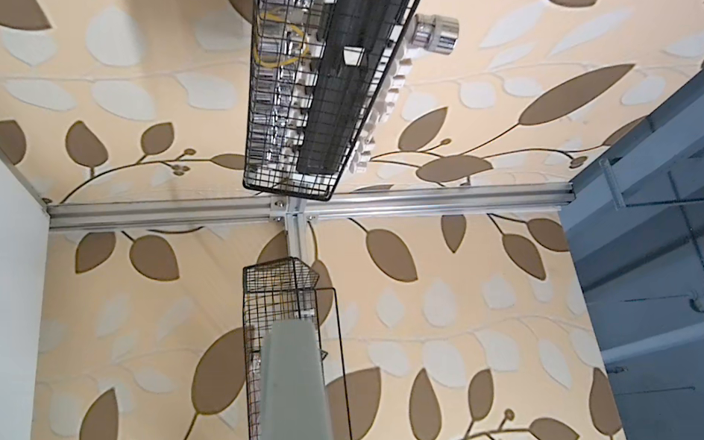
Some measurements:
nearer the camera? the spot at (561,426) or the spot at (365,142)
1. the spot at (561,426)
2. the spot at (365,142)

2

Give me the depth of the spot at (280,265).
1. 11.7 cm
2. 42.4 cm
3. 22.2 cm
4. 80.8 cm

4

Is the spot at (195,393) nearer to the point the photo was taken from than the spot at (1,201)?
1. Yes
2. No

2

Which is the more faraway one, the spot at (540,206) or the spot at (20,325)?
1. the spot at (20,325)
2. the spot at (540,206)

2

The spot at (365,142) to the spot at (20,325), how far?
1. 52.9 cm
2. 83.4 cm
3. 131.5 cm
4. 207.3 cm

1

